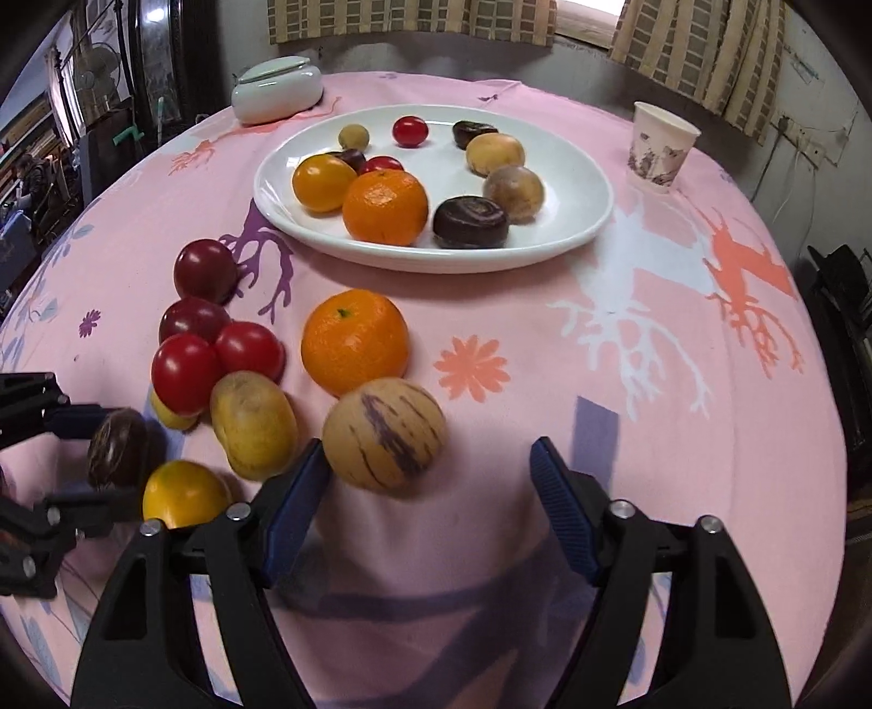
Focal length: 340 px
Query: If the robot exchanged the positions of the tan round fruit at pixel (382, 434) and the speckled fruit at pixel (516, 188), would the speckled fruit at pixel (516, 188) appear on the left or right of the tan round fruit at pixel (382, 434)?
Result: Left.
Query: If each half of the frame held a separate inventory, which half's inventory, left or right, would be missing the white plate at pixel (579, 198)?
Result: Left.
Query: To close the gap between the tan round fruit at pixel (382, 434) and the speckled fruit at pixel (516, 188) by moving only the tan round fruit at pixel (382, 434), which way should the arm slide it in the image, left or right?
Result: Right.
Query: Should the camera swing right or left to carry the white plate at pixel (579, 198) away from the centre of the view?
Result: Left.
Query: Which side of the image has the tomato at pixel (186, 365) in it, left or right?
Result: Left.
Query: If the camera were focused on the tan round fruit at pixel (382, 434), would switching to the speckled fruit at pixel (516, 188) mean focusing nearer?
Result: No.
